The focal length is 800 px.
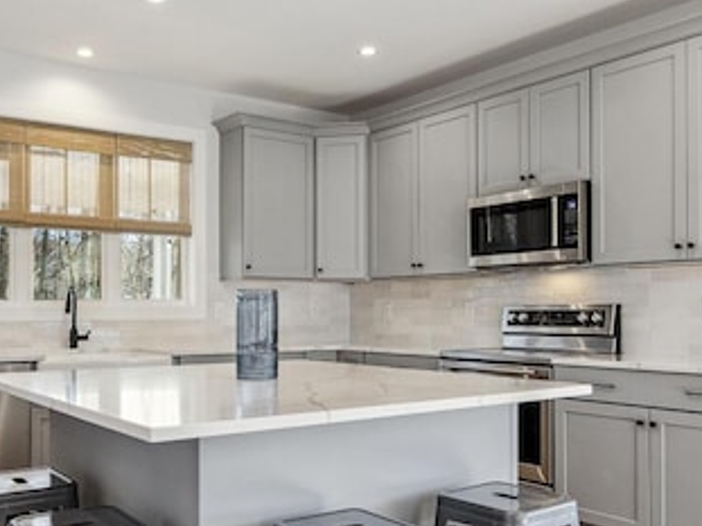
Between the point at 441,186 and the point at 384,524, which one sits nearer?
the point at 384,524

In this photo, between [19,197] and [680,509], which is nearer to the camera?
[680,509]

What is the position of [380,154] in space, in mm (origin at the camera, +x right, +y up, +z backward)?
(184, 735, -5629)

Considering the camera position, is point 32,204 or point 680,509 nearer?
point 680,509

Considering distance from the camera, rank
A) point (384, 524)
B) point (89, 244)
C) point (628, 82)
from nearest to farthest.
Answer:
point (384, 524) → point (628, 82) → point (89, 244)

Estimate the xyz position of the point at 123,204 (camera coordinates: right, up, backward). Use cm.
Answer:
(-146, 37, -503)

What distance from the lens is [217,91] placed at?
218 inches

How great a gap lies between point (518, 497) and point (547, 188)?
2.48 meters

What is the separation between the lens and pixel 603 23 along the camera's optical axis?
447 cm

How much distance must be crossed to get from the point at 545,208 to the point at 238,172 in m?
2.03

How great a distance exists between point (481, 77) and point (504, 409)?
8.98ft

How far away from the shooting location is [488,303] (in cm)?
518

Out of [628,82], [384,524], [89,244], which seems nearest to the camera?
[384,524]

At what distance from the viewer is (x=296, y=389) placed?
92.6 inches

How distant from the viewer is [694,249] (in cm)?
387

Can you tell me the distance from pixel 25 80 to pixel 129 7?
106 centimetres

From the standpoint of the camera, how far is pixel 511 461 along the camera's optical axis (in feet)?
8.83

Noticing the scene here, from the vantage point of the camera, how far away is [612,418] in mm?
3810

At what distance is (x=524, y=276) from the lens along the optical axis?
497 cm

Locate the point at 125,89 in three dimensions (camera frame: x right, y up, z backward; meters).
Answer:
(-1.45, 1.11, -5.10)

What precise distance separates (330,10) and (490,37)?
1.00 metres

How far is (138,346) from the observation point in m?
5.01

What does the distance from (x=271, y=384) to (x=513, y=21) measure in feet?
9.11
